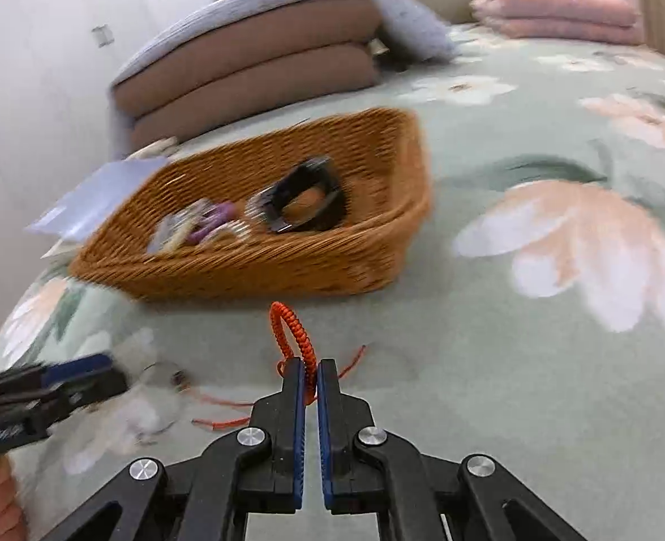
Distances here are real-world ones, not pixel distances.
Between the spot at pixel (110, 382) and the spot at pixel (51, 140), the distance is 140.4 centimetres.
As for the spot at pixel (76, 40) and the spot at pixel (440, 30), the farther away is the spot at pixel (76, 40).
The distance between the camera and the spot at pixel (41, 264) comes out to 94.7 centimetres.
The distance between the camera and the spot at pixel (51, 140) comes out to 97.9 centimetres.
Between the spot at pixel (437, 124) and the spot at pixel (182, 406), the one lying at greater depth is the spot at pixel (437, 124).
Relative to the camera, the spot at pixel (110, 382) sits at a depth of 16.8 centimetres.
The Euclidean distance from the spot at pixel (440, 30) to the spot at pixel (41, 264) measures 142.0 centimetres.
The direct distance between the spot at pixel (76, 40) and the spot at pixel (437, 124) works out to 170.8 centimetres.
